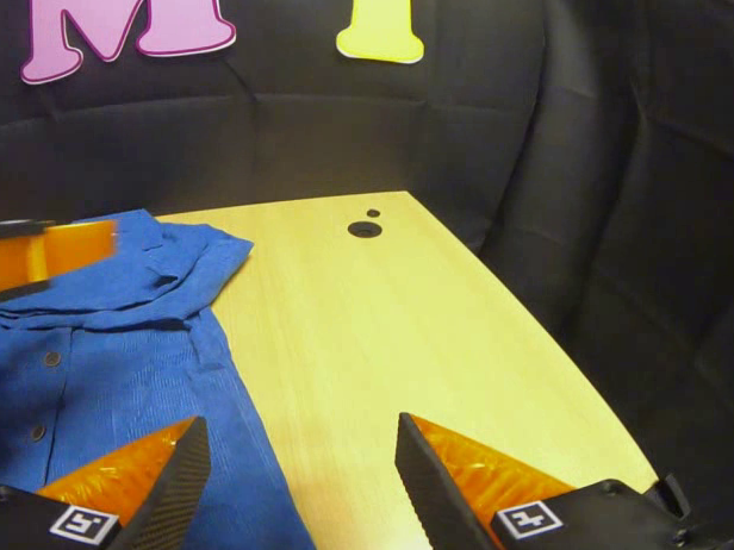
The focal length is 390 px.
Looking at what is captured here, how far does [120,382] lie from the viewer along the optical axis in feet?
0.964

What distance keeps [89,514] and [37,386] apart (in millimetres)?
336

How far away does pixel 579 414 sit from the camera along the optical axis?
31.7 cm

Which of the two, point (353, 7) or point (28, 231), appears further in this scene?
point (353, 7)

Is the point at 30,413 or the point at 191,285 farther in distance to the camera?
the point at 191,285

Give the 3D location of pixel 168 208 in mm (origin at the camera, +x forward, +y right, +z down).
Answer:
(623, -360, -141)

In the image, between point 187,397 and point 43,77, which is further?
point 43,77

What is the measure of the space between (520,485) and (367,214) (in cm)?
61.3

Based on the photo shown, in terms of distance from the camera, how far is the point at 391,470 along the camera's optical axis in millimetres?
267

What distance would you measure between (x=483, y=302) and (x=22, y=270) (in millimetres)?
466

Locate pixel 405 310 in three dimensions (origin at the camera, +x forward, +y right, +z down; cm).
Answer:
(44.7, 4.7, 4.7)

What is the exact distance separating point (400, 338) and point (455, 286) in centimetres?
13.6

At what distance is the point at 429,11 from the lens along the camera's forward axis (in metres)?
0.515

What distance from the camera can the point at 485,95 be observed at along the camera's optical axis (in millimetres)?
667

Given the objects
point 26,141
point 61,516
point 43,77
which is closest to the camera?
point 61,516

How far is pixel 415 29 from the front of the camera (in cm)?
53.1

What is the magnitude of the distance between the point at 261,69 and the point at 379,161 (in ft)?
0.971

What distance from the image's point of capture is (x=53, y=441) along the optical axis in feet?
0.706

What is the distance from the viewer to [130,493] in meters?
0.074

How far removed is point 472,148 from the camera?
0.747 metres

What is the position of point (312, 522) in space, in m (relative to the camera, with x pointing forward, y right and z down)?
(0.221, -0.029, 0.204)

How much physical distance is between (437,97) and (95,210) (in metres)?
0.685

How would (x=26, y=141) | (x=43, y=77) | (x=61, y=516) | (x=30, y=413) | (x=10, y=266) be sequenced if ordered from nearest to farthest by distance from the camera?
(x=61, y=516) < (x=10, y=266) < (x=30, y=413) < (x=43, y=77) < (x=26, y=141)
